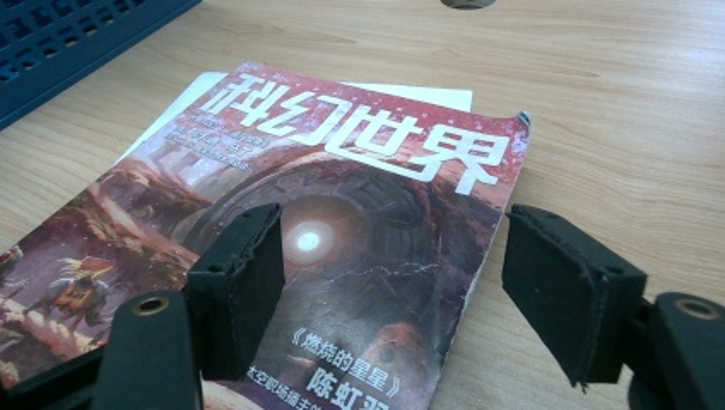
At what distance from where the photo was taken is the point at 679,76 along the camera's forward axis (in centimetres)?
23.4

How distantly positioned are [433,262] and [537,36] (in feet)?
0.759

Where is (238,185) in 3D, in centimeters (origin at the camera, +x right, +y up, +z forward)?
(-5.7, 1.0, 17.2)

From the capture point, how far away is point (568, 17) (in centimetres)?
29.3

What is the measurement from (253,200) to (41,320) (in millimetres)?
89

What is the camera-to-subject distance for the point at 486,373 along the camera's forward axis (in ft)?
0.452

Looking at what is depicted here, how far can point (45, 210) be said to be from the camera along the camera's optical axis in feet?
0.689

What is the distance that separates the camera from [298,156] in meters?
0.180

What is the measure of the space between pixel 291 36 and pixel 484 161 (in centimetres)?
22.3

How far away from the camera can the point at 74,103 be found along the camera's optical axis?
0.280m

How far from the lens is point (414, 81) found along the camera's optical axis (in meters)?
0.256

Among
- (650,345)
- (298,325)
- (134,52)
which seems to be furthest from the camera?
(134,52)

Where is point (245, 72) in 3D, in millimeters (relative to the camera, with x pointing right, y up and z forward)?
(-73, 85, 236)

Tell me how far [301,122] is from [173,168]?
0.224 ft

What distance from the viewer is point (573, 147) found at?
0.669ft

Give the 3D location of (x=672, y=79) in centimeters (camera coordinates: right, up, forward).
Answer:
(19.7, 8.0, 23.2)

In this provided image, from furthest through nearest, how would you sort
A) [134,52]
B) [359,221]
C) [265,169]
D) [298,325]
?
[134,52], [265,169], [359,221], [298,325]

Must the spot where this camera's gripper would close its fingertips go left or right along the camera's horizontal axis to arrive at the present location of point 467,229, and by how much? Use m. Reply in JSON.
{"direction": "right", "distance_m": 0.033}

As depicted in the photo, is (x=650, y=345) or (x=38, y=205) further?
(x=38, y=205)

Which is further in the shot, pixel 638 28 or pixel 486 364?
pixel 638 28

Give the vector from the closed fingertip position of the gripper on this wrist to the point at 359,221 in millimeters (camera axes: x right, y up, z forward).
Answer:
(-9, 2, 40)

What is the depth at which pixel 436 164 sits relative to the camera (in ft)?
0.554

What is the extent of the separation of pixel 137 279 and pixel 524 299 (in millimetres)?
140

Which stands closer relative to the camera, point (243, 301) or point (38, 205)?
point (243, 301)

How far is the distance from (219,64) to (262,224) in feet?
0.830

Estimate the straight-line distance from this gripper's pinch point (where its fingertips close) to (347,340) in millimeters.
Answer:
39

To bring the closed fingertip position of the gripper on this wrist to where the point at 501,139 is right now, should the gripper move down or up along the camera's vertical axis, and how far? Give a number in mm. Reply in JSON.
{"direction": "up", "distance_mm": 40}
